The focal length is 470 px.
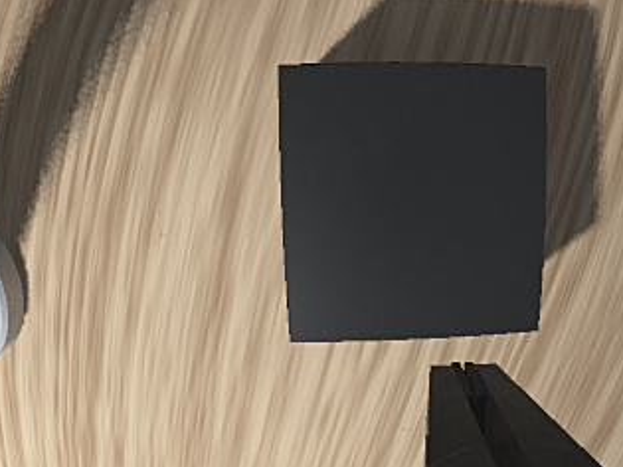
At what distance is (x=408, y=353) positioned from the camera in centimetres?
24.1

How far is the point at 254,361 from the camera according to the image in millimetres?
250

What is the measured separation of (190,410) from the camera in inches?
10.26

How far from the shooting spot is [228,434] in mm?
261

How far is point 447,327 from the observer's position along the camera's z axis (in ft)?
0.584

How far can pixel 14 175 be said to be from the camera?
24.6cm

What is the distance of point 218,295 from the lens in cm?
24.5

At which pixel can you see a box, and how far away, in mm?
(412,198), 170 mm

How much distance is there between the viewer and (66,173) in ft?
0.793

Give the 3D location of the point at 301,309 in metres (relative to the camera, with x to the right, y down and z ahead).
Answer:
(-0.004, 0.029, 0.182)
